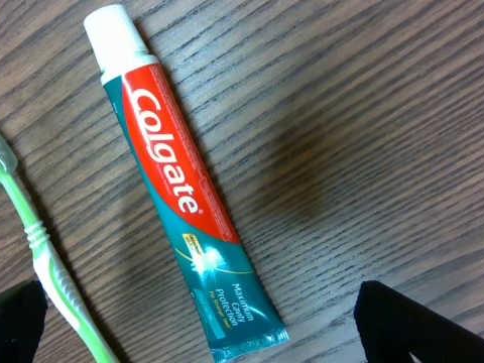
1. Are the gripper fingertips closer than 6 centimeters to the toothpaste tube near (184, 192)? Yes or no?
yes
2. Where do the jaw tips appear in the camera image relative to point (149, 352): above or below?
above
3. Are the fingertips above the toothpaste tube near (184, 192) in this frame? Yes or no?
no
